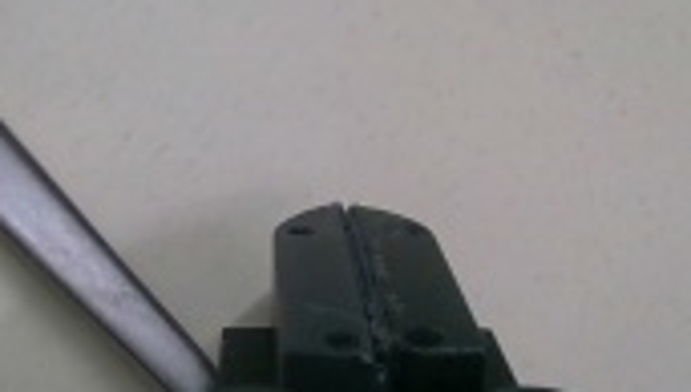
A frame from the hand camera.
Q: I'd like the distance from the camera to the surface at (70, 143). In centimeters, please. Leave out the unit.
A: 10.7
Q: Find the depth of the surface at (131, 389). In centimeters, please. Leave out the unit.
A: 9.9
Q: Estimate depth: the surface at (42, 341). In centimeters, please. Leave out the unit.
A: 9.7
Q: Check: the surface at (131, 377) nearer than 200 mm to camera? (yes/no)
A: yes
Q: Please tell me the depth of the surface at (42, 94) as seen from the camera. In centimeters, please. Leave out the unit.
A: 10.8
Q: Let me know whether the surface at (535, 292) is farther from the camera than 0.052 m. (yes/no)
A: yes
